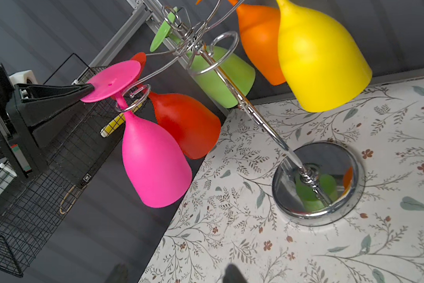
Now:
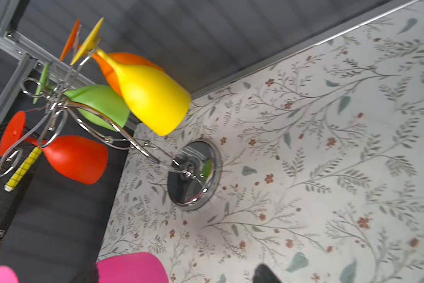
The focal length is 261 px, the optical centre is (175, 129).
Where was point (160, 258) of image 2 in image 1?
[244, 268]
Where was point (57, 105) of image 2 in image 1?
[194, 47]
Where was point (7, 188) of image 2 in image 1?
[103, 134]
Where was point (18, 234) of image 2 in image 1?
[96, 184]
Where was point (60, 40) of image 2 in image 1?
out of view
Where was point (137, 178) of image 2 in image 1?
[225, 167]
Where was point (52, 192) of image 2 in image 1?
hidden
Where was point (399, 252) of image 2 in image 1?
out of view
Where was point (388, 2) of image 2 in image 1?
out of view
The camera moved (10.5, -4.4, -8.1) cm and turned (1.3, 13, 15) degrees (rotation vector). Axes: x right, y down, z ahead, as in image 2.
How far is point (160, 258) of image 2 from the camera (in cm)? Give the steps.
Same point in image 1: (244, 268)
Lens distortion: small, but non-square pixels can throw off triangulation
Estimated depth ≈ 54.5 cm
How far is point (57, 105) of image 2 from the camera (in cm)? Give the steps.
Same point in image 1: (194, 47)
Lens distortion: small, but non-square pixels can throw off triangulation
Estimated depth ≈ 39.5 cm
